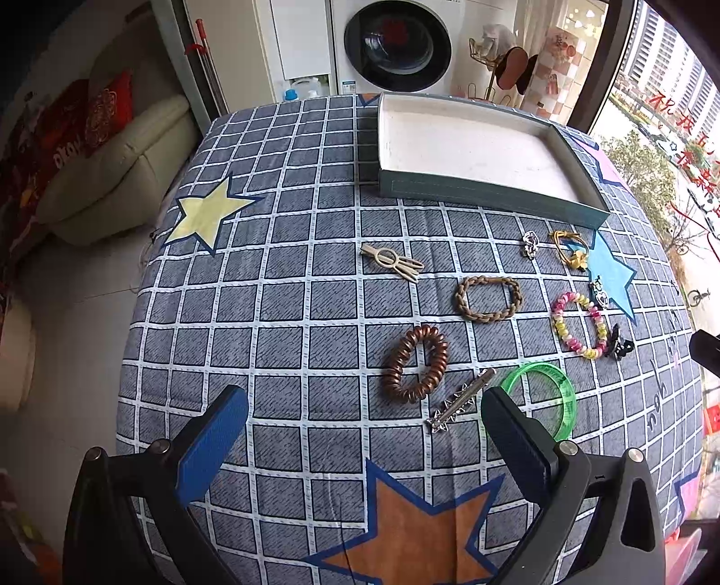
how far away is the surface at (505, 151) from the surface at (211, 125)
In meters, please.
Answer:
0.485
Does the surface at (348, 224) or the surface at (323, 423) sit farther from the camera?
Answer:
surface at (348, 224)
Estimate depth: the surface at (499, 393). In meters, please.
Answer:
0.096
